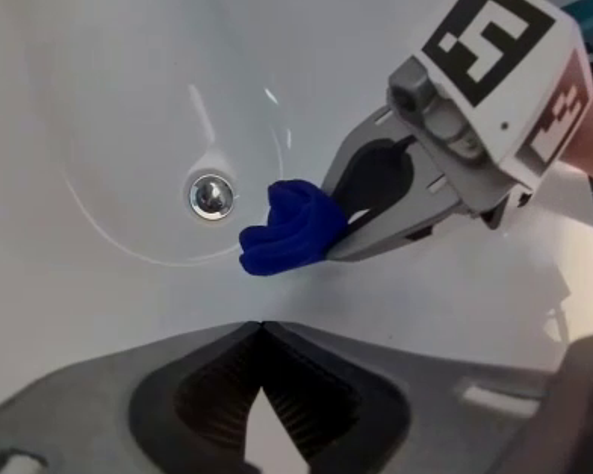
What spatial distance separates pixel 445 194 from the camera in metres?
0.120

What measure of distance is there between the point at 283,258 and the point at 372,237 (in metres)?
0.064

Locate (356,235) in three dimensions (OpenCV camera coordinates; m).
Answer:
(0.042, -0.001, 0.160)

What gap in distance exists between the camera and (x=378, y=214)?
149mm

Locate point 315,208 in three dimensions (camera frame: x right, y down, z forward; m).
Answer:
(0.014, -0.020, 0.162)

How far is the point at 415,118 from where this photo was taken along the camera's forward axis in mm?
122

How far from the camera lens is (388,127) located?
0.144 metres

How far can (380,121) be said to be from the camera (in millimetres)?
148

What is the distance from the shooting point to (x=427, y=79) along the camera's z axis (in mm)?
101

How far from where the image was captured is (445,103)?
0.343ft

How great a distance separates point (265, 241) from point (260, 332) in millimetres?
81

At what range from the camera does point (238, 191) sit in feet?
1.024

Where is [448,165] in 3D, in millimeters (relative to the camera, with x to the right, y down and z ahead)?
(88, -39, 118)

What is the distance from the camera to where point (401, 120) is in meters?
0.134

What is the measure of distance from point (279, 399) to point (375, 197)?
155 mm
